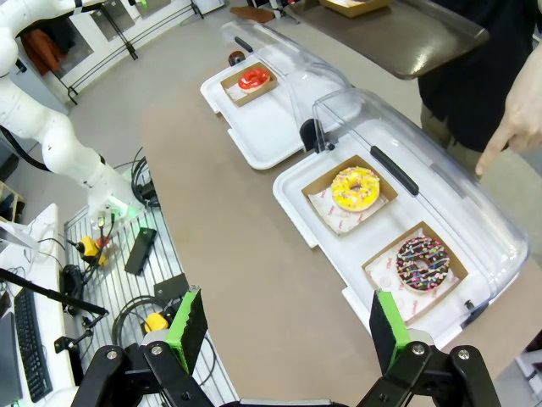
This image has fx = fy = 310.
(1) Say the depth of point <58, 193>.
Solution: 243.7 centimeters
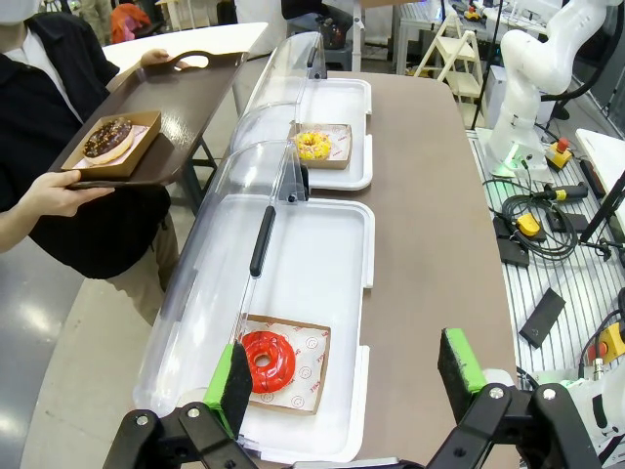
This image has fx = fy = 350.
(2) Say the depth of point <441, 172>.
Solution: 74.3 centimeters
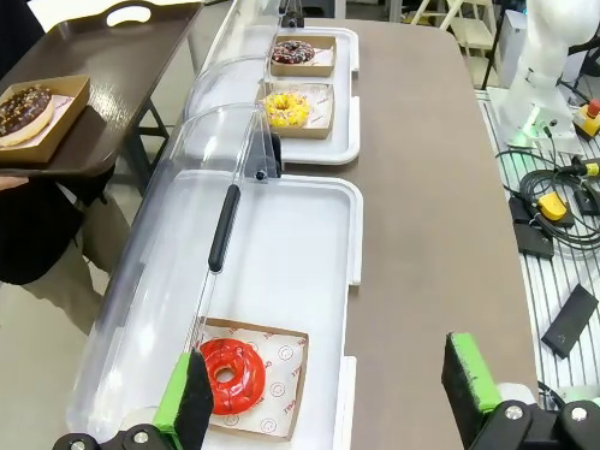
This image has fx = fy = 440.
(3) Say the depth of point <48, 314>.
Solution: 149.4 centimeters
